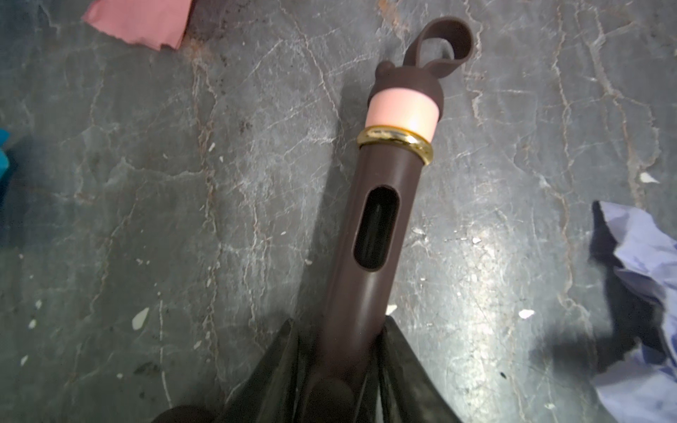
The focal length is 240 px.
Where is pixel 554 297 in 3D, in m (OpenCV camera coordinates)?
(0.089, 0.037, 0.098)

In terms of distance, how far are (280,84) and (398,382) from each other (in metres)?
0.118

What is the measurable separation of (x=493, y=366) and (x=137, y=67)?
0.674 ft

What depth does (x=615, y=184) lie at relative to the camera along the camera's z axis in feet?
0.340

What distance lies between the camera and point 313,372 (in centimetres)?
8.0

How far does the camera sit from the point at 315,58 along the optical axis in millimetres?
116

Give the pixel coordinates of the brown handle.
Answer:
(374, 219)

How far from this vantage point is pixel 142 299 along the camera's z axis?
0.332 ft

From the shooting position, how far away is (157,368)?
0.097 m

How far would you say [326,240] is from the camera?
10.3 centimetres

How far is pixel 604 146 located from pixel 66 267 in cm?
24.5

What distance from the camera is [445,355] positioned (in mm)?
95

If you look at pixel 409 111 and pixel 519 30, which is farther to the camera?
pixel 519 30

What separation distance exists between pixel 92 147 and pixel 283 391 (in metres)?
0.132

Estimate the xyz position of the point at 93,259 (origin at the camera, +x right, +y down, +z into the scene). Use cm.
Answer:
(-10.8, 2.5, 10.4)

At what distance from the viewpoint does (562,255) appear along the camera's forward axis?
0.100 m

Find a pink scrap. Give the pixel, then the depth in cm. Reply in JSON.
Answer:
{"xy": [139, 22], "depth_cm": 10.9}

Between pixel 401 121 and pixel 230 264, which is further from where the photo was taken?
pixel 230 264

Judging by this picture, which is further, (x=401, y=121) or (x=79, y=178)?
(x=79, y=178)
